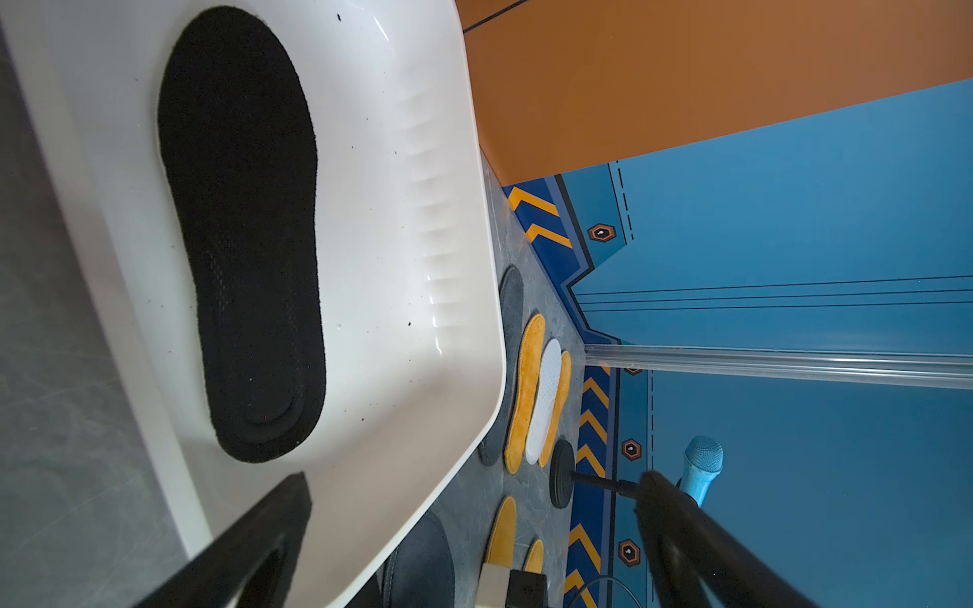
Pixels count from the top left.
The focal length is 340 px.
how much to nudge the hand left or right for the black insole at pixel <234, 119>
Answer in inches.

That's 5.2in left.

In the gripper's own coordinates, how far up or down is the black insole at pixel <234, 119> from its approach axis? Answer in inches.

The gripper should go 3.4in up.

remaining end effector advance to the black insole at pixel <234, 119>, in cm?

14.8cm more.

